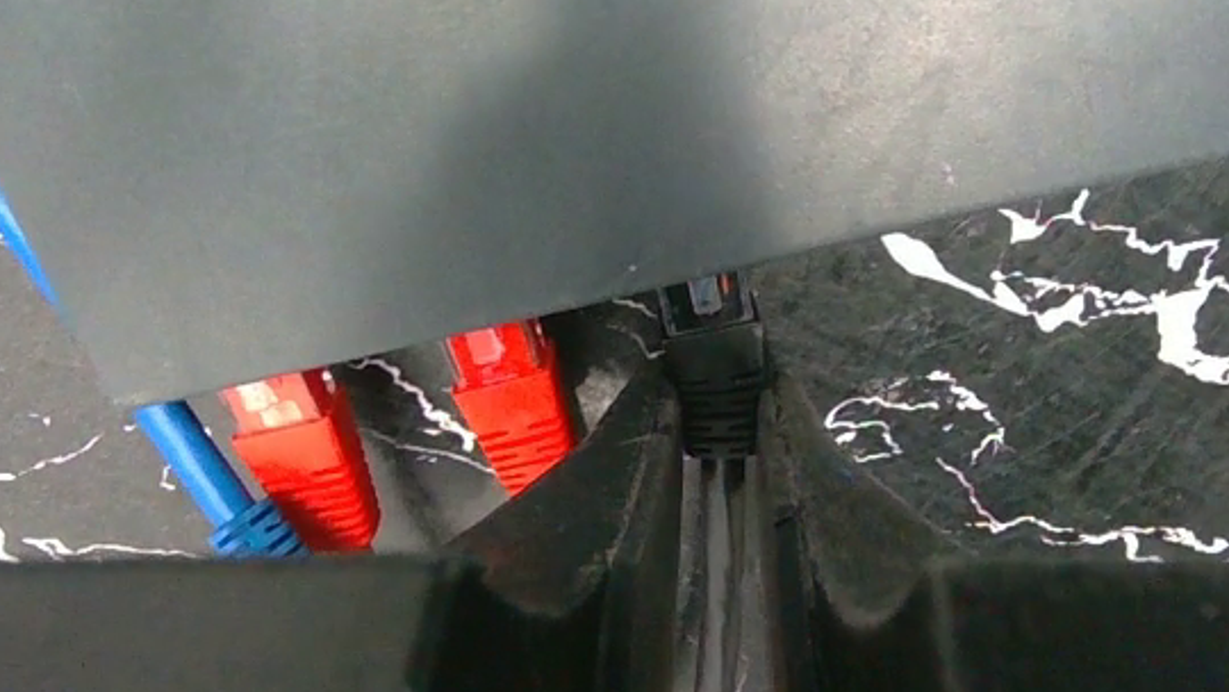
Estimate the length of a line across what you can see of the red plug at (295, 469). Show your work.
Actual span ≈ 1.4 cm
Edges: (258, 480), (361, 450)
Span in pixels = √((361 − 258)² + (480 − 450)²) = 107 px
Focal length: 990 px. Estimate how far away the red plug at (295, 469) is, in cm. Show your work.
Distance from the camera = focal length × actual span ÷ span in pixels = 990 × 1.4 ÷ 107 = 13.0 cm
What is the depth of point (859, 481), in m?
0.10
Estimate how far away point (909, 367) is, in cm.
15.7
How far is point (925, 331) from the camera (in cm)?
15.4
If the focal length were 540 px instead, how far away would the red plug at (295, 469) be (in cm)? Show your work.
Distance from the camera = focal length × actual span ÷ span in pixels = 540 × 1.4 ÷ 107 = 7.1 cm
